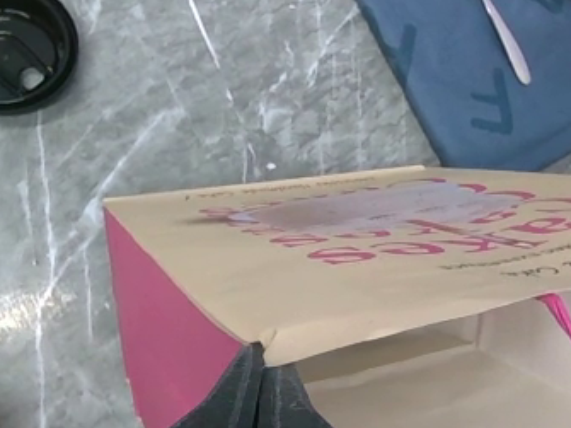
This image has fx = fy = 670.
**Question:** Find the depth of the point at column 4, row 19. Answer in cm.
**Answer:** The point at column 4, row 19 sits about 43.4 cm away.

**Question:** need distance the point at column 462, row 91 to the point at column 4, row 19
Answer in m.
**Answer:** Approximately 0.317 m.

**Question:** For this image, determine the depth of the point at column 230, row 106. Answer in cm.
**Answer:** The depth is 46.4 cm.

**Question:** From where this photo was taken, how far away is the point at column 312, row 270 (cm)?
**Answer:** It's about 18.4 cm away.

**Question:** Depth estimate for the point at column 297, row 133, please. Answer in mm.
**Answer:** It's about 471 mm away.

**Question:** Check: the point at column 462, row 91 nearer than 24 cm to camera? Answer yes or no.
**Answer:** No

